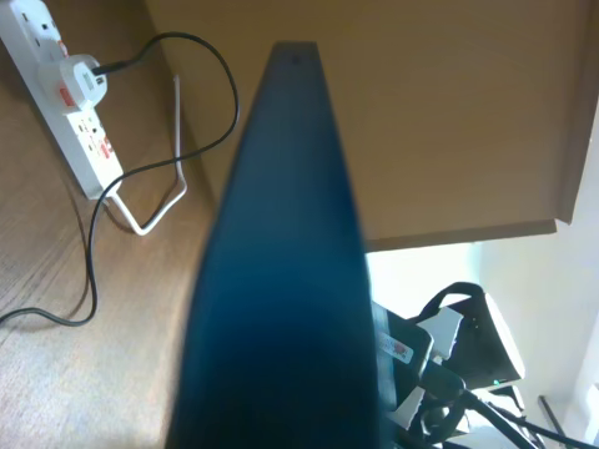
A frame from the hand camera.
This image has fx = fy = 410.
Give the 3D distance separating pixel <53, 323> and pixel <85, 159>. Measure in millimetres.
173 millimetres
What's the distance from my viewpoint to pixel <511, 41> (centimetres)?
72.3 centimetres
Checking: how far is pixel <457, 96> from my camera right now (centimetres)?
78.1 centimetres
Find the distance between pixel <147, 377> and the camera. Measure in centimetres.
52.5 centimetres
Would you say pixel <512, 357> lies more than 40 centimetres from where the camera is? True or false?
false
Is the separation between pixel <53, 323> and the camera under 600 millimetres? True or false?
true
